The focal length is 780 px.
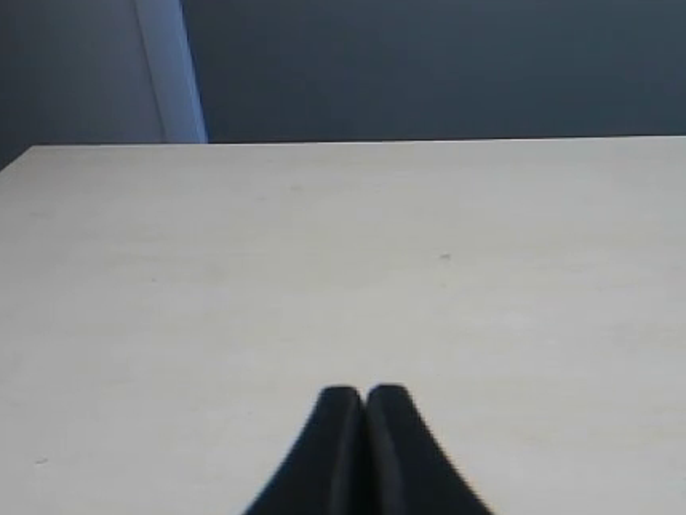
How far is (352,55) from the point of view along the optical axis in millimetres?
833

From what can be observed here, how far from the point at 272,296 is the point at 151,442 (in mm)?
124

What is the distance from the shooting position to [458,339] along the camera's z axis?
416 millimetres

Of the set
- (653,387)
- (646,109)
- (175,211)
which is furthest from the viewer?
(646,109)

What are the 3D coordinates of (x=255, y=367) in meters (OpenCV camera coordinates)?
(-0.046, 0.057, 0.412)

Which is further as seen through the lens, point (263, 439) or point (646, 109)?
point (646, 109)

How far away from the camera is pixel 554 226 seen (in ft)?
1.677

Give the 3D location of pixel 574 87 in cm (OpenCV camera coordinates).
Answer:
(24.0, -17.7, 81.1)

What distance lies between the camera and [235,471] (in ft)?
1.147

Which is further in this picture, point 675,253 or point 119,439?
point 675,253

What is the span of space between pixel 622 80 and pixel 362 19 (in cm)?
27.4

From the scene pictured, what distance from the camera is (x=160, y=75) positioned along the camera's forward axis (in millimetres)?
883

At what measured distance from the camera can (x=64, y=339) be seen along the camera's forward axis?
44.7 cm

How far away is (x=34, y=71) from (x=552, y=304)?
702mm

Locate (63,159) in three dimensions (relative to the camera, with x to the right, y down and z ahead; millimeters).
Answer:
(-241, -85, 682)

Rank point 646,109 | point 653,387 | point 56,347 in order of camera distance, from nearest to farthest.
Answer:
1. point 653,387
2. point 56,347
3. point 646,109

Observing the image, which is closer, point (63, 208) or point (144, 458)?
point (144, 458)

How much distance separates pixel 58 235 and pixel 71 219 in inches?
0.96

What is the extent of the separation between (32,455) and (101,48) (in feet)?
2.020

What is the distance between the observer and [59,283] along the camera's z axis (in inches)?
19.64

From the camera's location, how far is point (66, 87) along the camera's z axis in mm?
909

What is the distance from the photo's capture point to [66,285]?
498 mm

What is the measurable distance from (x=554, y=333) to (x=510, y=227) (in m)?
0.116
